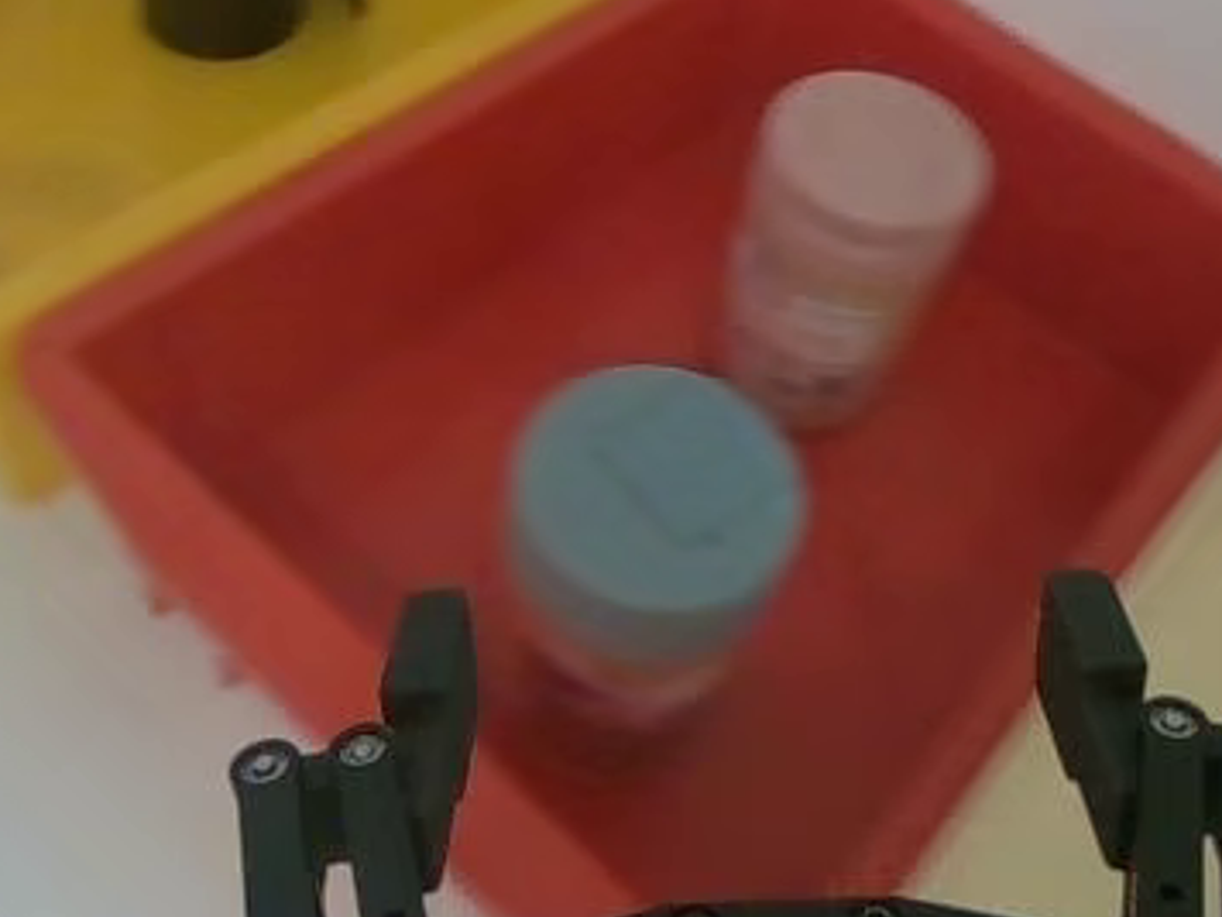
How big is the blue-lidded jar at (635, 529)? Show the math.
True size ≈ 5.5 cm
Endpoints: (553, 654), (730, 388)
Apparent size = √((730 − 553)² + (654 − 388)²) = 320 px
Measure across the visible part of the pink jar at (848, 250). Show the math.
True size ≈ 4.9 cm
Endpoints: (746, 194), (932, 297)
Apparent size = √((932 − 746)² + (297 − 194)²) = 213 px
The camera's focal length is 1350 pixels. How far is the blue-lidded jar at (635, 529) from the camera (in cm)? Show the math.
Depth = focal length × true size ÷ apparent size = 1350 × 5.5 ÷ 320 = 23.2 cm
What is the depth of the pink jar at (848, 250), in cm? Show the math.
Depth = focal length × true size ÷ apparent size = 1350 × 4.9 ÷ 213 = 31.1 cm
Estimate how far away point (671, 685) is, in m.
0.239
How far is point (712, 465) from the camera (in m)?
0.232
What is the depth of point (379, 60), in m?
0.399
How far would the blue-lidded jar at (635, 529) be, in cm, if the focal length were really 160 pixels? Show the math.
Depth = focal length × true size ÷ apparent size = 160 × 5.5 ÷ 320 = 2.8 cm
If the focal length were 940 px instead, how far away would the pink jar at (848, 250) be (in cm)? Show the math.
Depth = focal length × true size ÷ apparent size = 940 × 4.9 ÷ 213 = 21.6 cm
